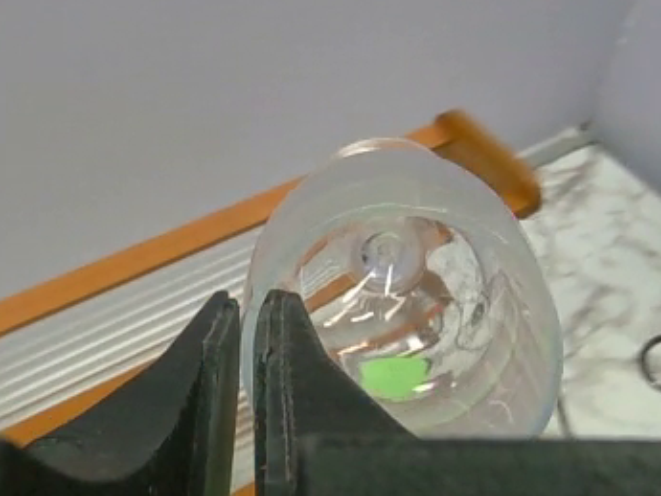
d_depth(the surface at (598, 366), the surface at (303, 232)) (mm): 622
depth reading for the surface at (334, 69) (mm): 729
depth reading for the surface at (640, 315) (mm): 851
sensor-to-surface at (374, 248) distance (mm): 196
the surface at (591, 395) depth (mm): 780
